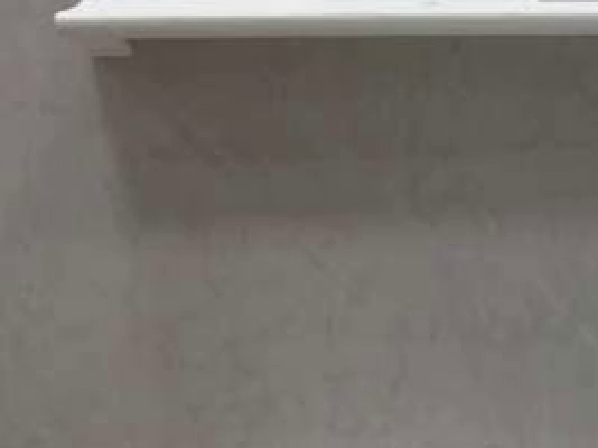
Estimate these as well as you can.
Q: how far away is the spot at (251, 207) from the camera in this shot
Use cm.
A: Maybe 67.8 cm.
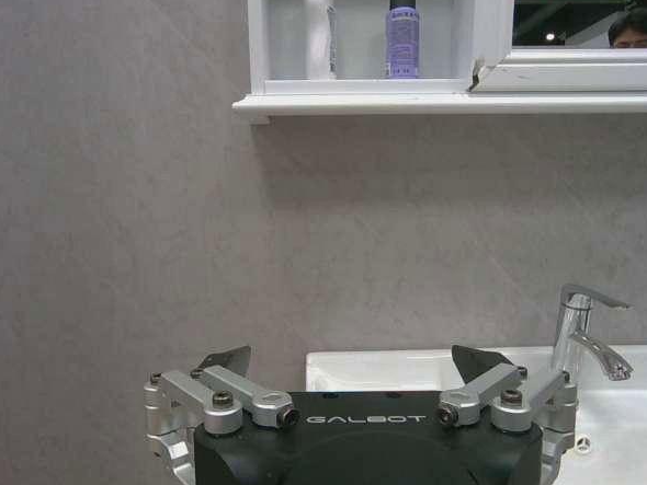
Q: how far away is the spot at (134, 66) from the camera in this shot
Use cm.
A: Maybe 65.1 cm.
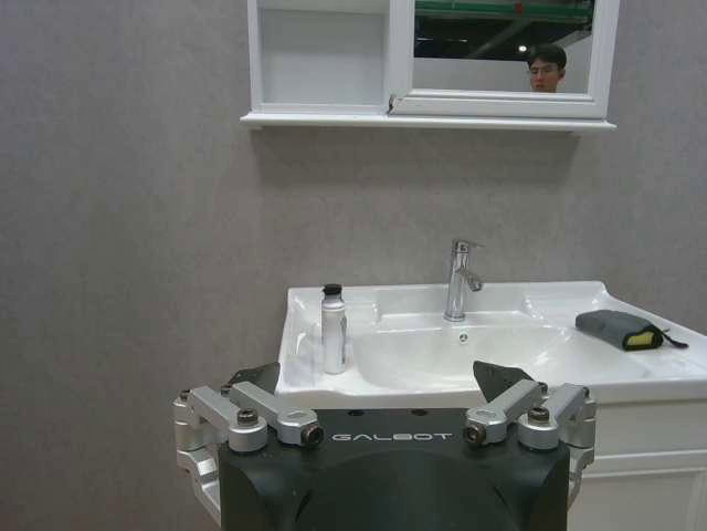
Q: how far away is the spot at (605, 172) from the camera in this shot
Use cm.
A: Maybe 108.6 cm.
